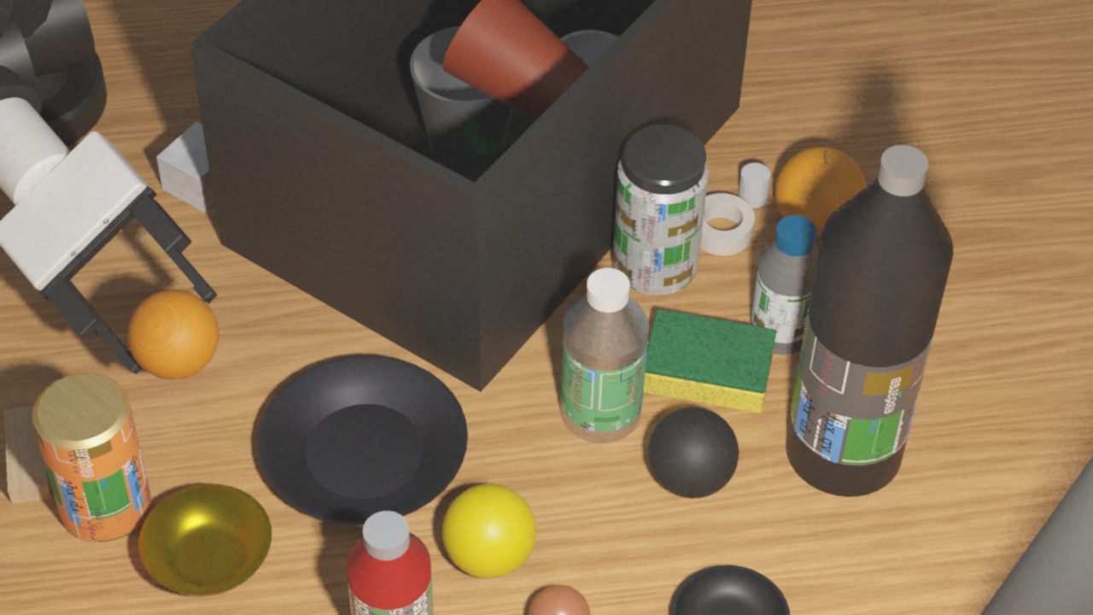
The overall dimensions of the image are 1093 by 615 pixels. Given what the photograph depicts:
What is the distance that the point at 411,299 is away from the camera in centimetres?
156.6

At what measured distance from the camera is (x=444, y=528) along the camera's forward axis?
146.3 centimetres

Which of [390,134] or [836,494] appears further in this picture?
[390,134]

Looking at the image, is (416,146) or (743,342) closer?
(743,342)

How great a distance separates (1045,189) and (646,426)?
1.389ft

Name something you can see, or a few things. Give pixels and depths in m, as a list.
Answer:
- bottle (786,283): 1.559 m
- cup (455,121): 1.684 m

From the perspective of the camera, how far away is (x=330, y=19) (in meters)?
1.650

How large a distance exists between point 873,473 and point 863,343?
154 millimetres

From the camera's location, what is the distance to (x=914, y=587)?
148.8 cm

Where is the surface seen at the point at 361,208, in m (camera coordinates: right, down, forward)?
(-0.135, -0.072, 1.524)

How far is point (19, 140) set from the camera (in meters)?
1.561

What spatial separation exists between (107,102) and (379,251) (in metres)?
0.375

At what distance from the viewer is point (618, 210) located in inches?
63.43

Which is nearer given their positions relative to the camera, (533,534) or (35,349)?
(533,534)

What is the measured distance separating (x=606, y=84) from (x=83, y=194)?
39.8 centimetres

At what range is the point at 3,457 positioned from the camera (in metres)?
1.549

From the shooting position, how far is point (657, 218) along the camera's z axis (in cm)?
158.3

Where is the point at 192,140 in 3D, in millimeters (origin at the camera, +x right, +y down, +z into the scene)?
(-290, -137, 1706)
